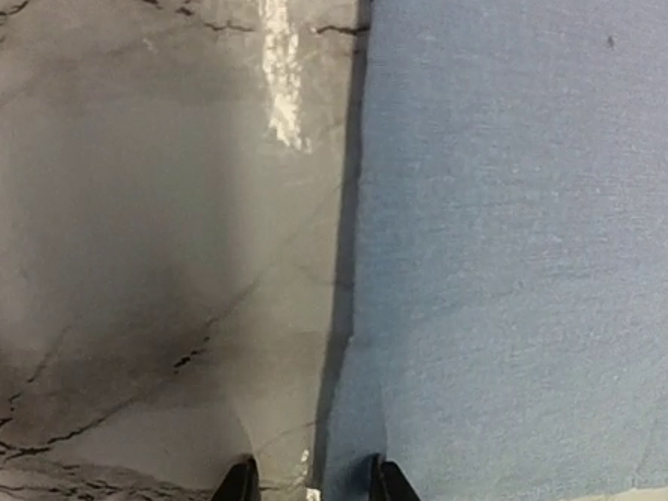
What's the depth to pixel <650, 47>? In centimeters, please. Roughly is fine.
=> 9 centimeters from the camera.
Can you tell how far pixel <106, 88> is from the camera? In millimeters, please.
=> Its depth is about 68 millimeters.
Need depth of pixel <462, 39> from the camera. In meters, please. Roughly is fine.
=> It's roughly 0.08 meters from the lens.
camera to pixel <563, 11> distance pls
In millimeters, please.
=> About 82 millimeters.
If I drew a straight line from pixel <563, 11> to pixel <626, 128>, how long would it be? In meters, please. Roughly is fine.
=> Straight line: 0.03 meters.
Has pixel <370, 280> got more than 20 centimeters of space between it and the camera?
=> no
